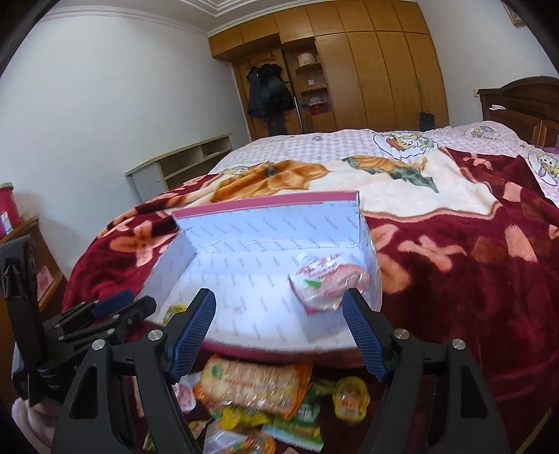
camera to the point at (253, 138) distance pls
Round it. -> 336 centimeters
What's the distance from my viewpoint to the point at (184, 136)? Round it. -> 193 centimeters
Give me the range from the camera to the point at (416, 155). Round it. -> 63 centimeters
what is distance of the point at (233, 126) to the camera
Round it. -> 285 centimeters
